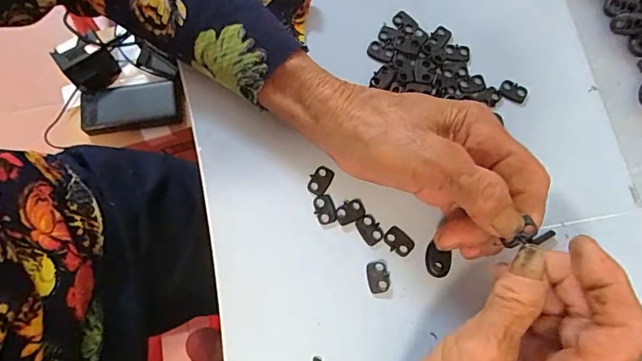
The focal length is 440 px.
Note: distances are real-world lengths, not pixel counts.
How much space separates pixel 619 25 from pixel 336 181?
220 mm

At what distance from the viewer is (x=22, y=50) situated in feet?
2.32

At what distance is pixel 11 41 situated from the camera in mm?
702

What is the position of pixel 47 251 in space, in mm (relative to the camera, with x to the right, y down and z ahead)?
(-211, 54, 337)

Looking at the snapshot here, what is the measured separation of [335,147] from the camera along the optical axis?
24.0 cm

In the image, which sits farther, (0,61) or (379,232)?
(0,61)

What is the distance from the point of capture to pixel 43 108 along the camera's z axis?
0.73 m

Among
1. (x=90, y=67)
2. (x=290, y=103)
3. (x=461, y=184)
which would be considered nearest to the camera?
(x=461, y=184)

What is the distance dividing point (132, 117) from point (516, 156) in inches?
26.26

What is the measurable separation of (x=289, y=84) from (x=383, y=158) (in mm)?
71

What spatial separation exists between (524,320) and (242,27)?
20.8 cm

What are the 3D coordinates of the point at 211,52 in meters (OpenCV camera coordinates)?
(-0.065, -0.076, 0.258)

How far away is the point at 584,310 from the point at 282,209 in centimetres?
16.9

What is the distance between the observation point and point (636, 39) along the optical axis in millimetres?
295

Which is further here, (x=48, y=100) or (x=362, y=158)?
(x=48, y=100)

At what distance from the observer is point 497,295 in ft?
0.65

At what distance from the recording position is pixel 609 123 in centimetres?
29.4

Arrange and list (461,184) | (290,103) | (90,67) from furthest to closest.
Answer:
(90,67), (290,103), (461,184)

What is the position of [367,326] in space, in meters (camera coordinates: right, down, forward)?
(0.027, 0.086, 0.257)

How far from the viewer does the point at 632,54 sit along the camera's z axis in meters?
0.30

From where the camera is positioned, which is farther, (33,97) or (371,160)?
(33,97)

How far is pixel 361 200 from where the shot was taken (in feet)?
0.91

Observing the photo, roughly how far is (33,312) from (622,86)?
0.42m
